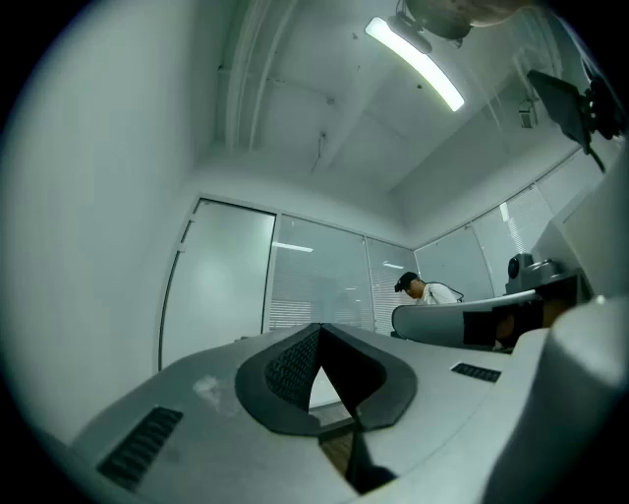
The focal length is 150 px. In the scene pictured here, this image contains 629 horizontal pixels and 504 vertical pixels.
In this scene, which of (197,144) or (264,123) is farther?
(264,123)

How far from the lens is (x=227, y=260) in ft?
4.251

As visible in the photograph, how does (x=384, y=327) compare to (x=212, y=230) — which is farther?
(x=384, y=327)

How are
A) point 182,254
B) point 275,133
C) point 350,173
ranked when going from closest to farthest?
1. point 182,254
2. point 275,133
3. point 350,173

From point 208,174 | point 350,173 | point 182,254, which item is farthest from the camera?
point 350,173

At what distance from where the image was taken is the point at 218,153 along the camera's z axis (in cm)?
162.2

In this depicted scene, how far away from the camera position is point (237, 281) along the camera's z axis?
127.6cm

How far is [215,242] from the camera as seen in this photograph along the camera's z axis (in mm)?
1298

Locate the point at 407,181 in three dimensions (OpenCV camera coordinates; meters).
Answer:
(1.998, -1.533, 2.837)

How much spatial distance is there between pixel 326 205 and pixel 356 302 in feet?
4.568

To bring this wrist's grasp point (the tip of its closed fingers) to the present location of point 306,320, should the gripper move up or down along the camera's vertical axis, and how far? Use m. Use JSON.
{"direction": "down", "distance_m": 0.651}

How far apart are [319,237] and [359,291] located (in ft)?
2.780

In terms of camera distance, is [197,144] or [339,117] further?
[339,117]

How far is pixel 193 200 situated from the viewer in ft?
4.223

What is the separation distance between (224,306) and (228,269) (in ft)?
1.135

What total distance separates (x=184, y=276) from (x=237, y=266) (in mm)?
508

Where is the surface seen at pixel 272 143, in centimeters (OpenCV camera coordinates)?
(-71.8, -172.6, 203.3)

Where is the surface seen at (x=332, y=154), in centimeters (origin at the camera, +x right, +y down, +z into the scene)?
(24.2, -153.1, 210.8)

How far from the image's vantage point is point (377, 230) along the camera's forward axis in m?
2.425

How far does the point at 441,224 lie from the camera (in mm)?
2165

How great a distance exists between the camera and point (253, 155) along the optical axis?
1861 mm

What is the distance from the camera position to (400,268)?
235.2 centimetres

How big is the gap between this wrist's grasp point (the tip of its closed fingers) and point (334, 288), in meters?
1.625

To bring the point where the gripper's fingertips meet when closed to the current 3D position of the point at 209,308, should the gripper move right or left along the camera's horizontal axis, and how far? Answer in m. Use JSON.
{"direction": "left", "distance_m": 0.947}

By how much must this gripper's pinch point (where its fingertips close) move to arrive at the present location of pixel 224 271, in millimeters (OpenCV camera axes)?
(-877, 140, 1143)

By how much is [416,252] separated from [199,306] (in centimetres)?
345.9

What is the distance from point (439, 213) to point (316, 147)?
96.40 inches
